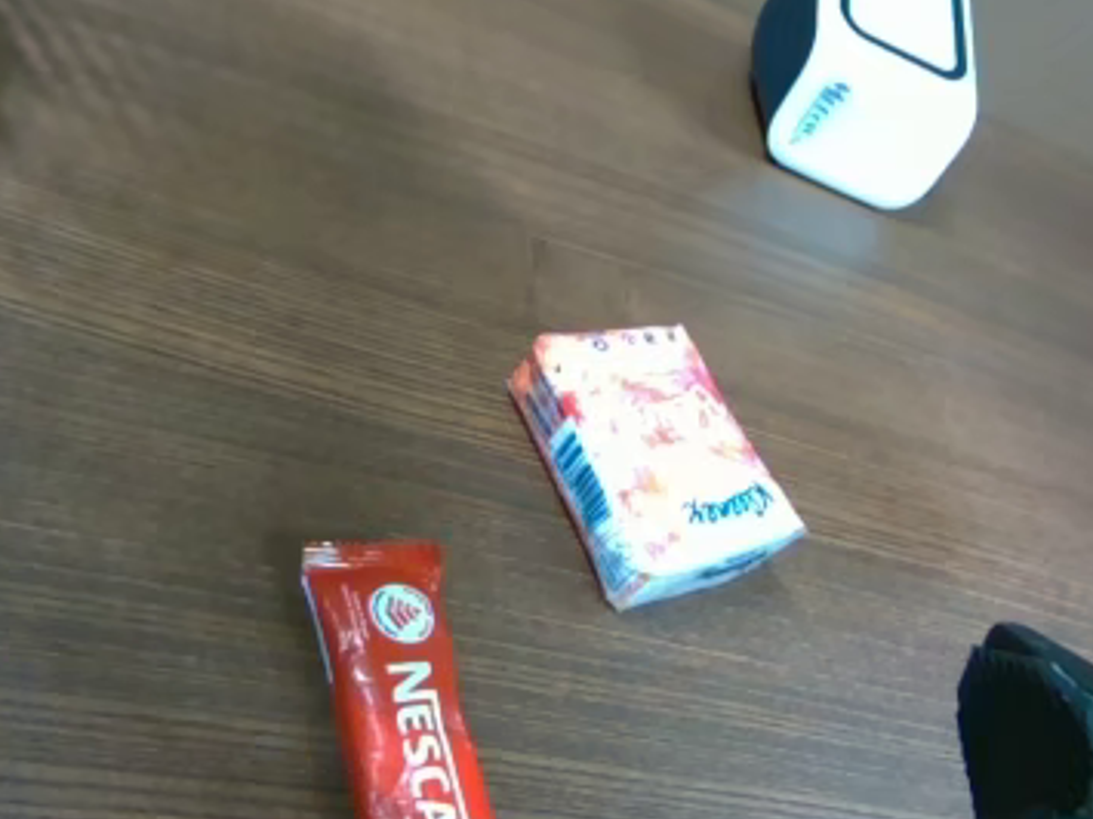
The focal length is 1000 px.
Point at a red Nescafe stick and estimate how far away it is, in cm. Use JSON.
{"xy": [401, 765], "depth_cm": 19.6}
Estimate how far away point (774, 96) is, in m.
0.475
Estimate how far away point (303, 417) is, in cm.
26.1
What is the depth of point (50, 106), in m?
0.301
